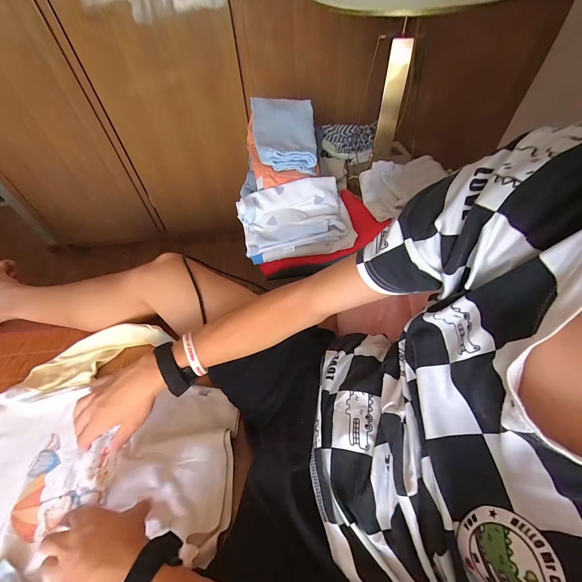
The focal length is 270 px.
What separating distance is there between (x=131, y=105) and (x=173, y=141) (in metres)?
0.197

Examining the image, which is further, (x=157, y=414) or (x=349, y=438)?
(x=157, y=414)

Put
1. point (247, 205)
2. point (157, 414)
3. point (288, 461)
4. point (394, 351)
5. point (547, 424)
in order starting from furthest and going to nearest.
point (247, 205), point (157, 414), point (394, 351), point (288, 461), point (547, 424)

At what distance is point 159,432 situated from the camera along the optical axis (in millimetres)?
459

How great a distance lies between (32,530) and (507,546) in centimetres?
58.5

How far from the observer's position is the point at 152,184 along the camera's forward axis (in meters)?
1.446

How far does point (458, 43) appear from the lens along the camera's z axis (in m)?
0.621

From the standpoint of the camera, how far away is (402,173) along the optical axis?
0.667m

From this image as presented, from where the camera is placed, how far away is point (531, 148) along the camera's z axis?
199mm

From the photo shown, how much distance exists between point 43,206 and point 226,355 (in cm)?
161.2

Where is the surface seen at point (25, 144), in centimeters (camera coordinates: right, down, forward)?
(-113.1, -62.6, 116.8)

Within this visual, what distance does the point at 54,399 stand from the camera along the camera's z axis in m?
0.502

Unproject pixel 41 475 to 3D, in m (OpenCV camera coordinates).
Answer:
(-0.395, 0.293, 0.434)

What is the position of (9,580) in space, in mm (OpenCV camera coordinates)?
(-360, 370, 350)

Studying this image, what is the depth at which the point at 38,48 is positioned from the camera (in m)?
0.920

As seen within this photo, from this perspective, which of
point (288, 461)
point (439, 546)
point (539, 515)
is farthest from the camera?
point (288, 461)

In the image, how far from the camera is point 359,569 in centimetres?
25.4

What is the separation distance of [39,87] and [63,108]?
81 millimetres

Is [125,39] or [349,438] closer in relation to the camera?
[349,438]

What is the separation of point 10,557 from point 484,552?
0.574 m

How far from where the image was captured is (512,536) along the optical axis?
207 millimetres

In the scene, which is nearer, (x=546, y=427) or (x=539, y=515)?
(x=546, y=427)

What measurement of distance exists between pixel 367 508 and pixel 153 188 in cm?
164.3
